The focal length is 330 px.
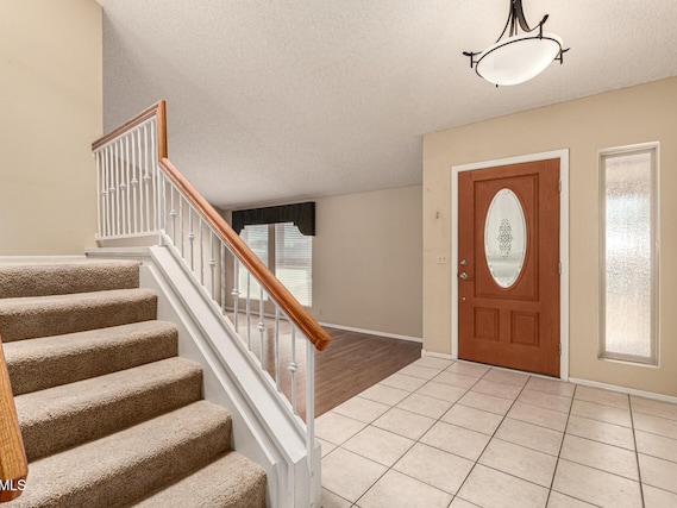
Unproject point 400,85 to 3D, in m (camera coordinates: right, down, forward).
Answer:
(0.56, -1.56, 3.10)

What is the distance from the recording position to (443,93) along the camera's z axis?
3157 mm

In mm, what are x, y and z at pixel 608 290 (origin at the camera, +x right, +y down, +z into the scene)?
(2347, 322, 3025)

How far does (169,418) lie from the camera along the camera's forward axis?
1551 millimetres

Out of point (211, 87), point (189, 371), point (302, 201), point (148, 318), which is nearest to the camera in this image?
point (189, 371)

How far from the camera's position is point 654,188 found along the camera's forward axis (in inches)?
112

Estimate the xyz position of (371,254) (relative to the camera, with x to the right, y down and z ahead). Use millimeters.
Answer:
(531, -1, 5495)

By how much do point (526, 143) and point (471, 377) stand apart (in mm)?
2293

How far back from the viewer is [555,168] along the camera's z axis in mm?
3152

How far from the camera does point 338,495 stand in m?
1.65

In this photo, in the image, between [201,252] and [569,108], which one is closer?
[201,252]

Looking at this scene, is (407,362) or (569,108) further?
(407,362)

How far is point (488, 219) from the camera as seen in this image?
11.4 feet

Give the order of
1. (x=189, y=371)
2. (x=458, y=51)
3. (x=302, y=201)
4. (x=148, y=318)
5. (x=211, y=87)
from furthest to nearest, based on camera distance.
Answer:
(x=302, y=201) → (x=211, y=87) → (x=458, y=51) → (x=148, y=318) → (x=189, y=371)

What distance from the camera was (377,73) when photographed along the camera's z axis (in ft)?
9.71

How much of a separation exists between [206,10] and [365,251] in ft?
12.6

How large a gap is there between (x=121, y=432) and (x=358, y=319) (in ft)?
14.4

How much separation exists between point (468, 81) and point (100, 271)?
326cm

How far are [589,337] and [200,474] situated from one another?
3212 mm

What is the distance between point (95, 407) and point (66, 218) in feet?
6.75

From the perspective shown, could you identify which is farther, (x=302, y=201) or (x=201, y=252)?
(x=302, y=201)

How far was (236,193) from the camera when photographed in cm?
623

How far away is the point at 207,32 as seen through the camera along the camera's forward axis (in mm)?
2749
